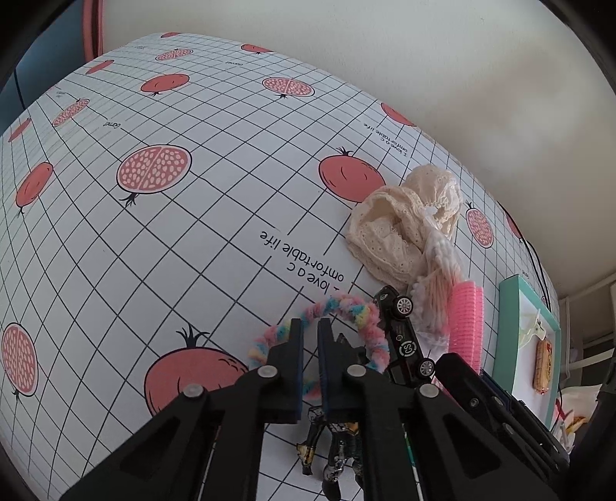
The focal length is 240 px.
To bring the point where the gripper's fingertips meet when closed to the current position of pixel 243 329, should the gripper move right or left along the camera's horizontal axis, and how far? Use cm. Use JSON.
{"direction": "left", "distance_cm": 3.8}

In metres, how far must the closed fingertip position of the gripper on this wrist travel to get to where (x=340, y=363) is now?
0.05

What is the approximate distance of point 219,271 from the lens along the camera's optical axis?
0.14 meters

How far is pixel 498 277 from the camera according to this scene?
233mm

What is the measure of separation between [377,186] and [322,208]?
0.07m

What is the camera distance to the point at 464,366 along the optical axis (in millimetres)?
102

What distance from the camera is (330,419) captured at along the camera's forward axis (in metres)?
0.07

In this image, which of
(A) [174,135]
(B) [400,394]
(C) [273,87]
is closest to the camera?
(B) [400,394]

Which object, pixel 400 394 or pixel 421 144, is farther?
pixel 421 144

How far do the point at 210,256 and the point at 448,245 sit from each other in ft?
0.55

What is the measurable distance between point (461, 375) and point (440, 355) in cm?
7.4

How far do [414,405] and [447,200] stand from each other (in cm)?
17.2

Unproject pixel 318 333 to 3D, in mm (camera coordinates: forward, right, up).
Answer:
(110, 6, -33)

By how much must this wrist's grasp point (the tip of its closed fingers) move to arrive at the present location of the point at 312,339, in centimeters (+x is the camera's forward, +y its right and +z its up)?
(1.6, 0.4, -1.2)

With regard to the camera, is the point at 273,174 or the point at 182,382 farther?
the point at 273,174

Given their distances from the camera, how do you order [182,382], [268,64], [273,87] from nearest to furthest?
1. [182,382]
2. [273,87]
3. [268,64]

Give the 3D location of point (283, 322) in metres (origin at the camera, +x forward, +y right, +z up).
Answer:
(0.144, -0.015, -0.036)

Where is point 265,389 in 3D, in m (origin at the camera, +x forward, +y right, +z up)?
(0.071, -0.014, -0.041)

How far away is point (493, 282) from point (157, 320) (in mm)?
339

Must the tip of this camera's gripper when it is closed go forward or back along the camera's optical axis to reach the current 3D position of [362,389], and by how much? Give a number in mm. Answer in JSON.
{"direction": "back", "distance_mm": 61}

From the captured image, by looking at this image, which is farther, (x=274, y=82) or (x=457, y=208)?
(x=274, y=82)

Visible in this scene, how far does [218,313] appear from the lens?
13.5 centimetres

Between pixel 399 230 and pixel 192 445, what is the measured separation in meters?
0.18

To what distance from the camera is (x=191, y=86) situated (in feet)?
0.69

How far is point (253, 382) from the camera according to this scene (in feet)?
0.23

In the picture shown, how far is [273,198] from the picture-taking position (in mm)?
176

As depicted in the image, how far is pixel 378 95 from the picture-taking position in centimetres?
35.0
